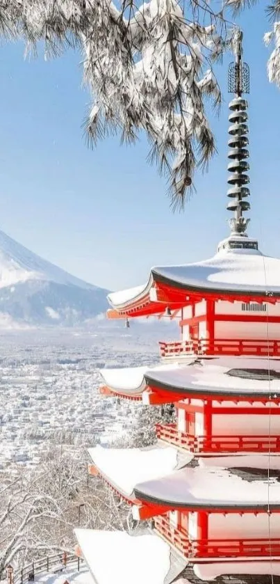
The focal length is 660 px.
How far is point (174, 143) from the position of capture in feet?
13.1

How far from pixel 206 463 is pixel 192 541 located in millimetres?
1140

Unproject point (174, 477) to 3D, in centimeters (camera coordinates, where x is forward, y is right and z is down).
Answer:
(979, 50, 274)

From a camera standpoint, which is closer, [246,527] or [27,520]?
[246,527]

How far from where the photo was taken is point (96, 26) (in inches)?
147

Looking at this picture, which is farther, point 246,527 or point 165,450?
point 165,450

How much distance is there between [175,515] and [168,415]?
67.3 ft

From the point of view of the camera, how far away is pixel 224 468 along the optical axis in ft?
32.6

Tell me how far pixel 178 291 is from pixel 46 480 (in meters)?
29.7

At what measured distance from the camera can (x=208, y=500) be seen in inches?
358

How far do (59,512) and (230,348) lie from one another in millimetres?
15374

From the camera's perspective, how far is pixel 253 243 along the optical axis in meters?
11.2

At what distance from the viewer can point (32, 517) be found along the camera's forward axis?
59.0ft

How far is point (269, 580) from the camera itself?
9.41 meters

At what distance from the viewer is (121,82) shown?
12.8 feet

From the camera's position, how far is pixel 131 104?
396cm

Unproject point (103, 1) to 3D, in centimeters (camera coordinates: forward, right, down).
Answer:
(370, -20, -162)

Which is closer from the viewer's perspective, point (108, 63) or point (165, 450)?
point (108, 63)

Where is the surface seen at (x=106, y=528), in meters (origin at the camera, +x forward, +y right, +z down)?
(27.08, -1.36, 9.66)

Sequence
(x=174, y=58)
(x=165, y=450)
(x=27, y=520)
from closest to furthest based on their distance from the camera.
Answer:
(x=174, y=58)
(x=165, y=450)
(x=27, y=520)

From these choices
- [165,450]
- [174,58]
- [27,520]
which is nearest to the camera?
[174,58]

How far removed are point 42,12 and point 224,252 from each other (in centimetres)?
772

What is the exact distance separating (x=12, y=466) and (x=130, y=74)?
48406mm
